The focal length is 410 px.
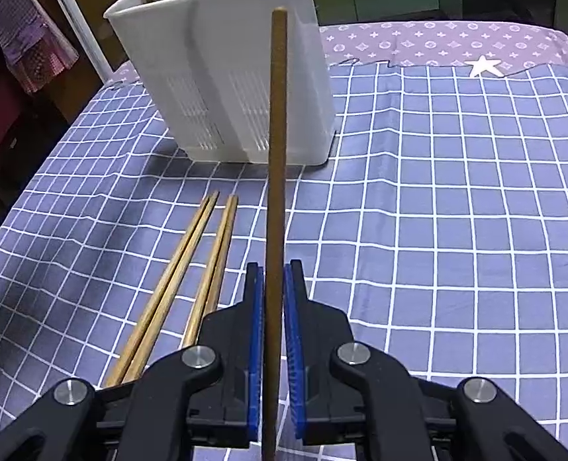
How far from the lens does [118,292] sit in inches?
11.55

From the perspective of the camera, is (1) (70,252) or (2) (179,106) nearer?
(2) (179,106)

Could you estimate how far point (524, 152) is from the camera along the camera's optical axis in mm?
275

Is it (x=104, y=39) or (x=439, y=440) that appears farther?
(x=104, y=39)

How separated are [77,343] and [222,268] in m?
0.13

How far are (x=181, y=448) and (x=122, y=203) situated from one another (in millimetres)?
322

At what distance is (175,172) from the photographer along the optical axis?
357mm

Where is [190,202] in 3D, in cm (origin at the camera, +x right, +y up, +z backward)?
(-7.7, 2.2, -33.1)

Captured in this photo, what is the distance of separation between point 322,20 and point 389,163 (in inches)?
63.38

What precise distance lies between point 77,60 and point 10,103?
326 millimetres

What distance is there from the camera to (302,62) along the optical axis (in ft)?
0.80

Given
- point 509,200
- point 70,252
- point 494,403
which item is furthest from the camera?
point 70,252

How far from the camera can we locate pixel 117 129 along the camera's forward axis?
1.414 feet

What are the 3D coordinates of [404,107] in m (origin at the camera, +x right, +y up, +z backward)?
(0.107, 0.106, -0.336)

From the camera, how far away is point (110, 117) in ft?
1.49

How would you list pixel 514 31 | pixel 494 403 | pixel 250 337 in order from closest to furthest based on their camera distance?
pixel 494 403
pixel 250 337
pixel 514 31

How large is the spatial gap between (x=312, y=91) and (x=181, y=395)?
0.23m

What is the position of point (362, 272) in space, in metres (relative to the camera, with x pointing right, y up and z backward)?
(0.050, -0.027, -0.256)

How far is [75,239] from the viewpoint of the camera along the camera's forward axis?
0.34m

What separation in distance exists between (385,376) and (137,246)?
275 millimetres

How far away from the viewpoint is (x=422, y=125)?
0.32 m

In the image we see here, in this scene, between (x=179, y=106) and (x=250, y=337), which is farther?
(x=179, y=106)

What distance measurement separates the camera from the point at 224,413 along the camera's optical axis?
7.3 centimetres
